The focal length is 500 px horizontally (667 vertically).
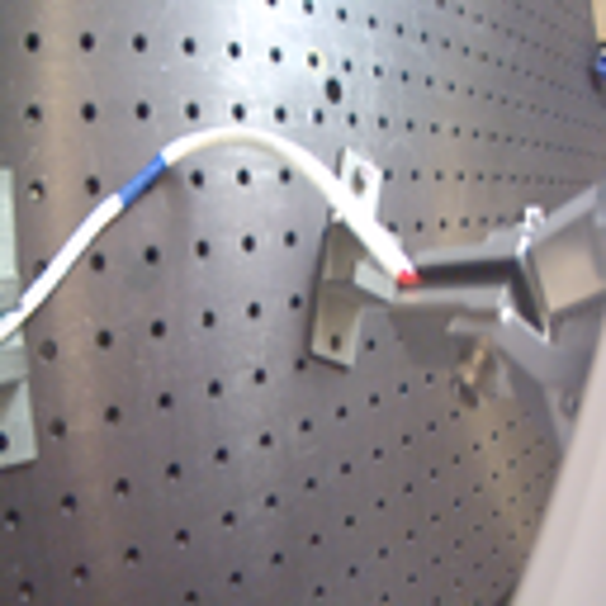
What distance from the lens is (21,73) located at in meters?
0.176

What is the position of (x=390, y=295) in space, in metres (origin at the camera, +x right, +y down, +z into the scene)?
(0.043, -0.004, 0.255)

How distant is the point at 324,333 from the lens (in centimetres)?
26.2

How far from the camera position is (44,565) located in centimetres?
18.0

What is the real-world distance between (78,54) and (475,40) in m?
0.295

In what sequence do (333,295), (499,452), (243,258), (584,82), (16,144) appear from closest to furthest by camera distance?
(16,144) → (243,258) → (333,295) → (499,452) → (584,82)

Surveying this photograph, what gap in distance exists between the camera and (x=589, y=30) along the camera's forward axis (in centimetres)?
51.0

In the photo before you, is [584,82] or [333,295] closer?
[333,295]

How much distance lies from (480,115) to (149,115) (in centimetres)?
25.4

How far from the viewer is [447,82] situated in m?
0.332

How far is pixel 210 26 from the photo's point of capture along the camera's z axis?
22.7 centimetres

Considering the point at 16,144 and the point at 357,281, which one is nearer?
the point at 16,144

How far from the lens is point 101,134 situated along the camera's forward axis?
0.197 metres

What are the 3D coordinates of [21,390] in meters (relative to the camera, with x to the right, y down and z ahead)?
(-0.114, 0.025, 0.175)

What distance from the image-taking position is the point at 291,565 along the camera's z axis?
9.96 inches

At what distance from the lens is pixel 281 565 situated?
0.819 ft

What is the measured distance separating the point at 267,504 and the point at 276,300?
0.266 feet

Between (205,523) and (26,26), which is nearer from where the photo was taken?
(26,26)

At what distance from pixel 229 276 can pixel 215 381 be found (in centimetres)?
3.8

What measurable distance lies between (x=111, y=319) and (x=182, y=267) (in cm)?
3.7

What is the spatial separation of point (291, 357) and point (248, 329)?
2.7 centimetres

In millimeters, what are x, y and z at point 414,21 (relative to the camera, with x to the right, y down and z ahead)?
(73, -146, 313)

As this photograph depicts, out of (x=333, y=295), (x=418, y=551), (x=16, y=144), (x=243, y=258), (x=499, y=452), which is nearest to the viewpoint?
(x=16, y=144)
